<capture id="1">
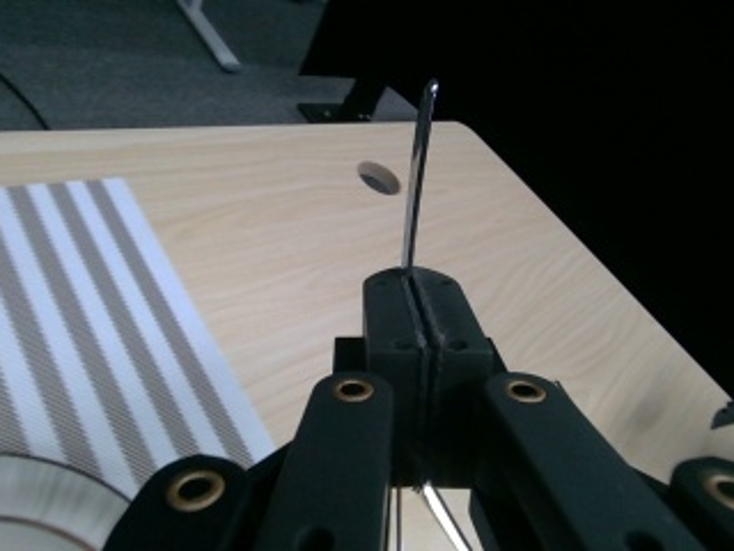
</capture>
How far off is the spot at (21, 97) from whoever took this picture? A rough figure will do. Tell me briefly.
Depth: 4 ft.
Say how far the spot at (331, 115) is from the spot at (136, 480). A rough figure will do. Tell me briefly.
Just about 6 ft.
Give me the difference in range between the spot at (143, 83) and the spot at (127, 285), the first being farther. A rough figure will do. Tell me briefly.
Close to 4 ft.
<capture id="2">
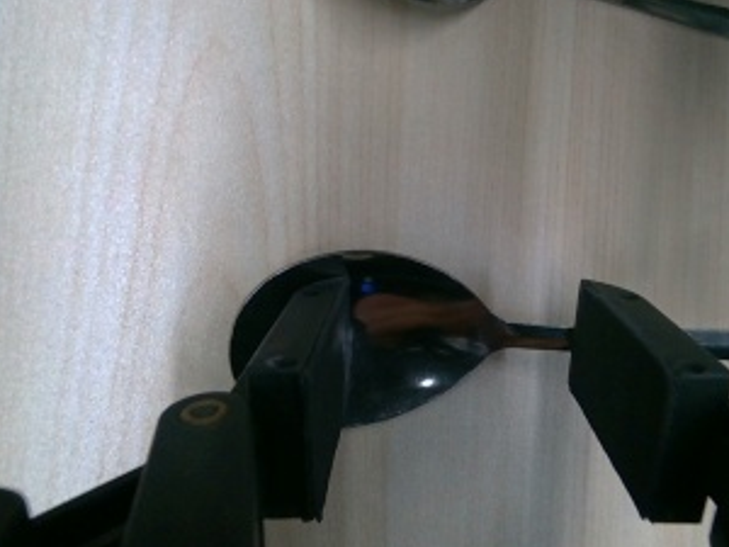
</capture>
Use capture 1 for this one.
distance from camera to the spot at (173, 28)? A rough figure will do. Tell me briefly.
Estimated at 6 ft.
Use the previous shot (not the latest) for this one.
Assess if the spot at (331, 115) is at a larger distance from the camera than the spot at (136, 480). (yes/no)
yes
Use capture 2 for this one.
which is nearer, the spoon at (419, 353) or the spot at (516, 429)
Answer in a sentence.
The spoon at (419, 353) is nearer the lens.
